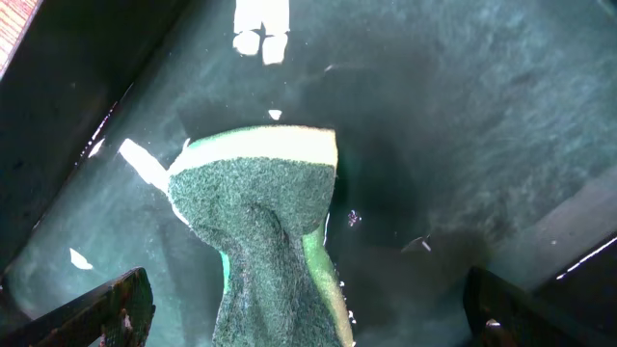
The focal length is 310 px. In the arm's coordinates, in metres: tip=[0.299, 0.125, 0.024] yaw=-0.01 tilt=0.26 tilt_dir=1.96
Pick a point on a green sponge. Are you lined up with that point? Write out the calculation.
Green sponge: pixel (260, 222)
Going straight down, the gripper lands at: (309, 269)
Error right in the picture ~ -0.015 m
Error up in the picture ~ 0.017 m
Picture right, in the arm's axes = (cos(yaw), sin(yaw)) = (cos(-0.01), sin(-0.01)) = (1.000, -0.010)
Picture up, in the arm's axes = (-sin(yaw), cos(yaw)) = (0.010, 1.000)
Move = error right * picture right + error up * picture up = -0.015 * (1.000, -0.010) + 0.017 * (0.010, 1.000) = (-0.015, 0.017) m
Target = tip + move = (0.299, 0.125) + (-0.015, 0.017) = (0.284, 0.142) m
Distance to move = sqrt((-0.015)**2 + 0.017**2) = 0.023 m
Lined up (within 0.02 m)? 0.023 >= 0.02, so no
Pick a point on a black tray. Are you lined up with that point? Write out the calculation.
Black tray: pixel (482, 115)
Going straight down, the gripper lands at: (309, 269)
Error right in the picture ~ 0.058 m
Error up in the picture ~ 0.051 m
Picture right, in the arm's axes = (cos(yaw), sin(yaw)) = (cos(-0.01), sin(-0.01)) = (1.000, -0.010)
Picture up, in the arm's axes = (-sin(yaw), cos(yaw)) = (0.010, 1.000)
Move = error right * picture right + error up * picture up = 0.058 * (1.000, -0.010) + 0.051 * (0.010, 1.000) = (0.059, 0.050) m
Target = tip + move = (0.299, 0.125) + (0.059, 0.050) = (0.358, 0.175) m
Distance to move = sqrt(0.059**2 + 0.050**2) = 0.077 m
Lined up (within 0.02 m)? 0.077 >= 0.02, so no
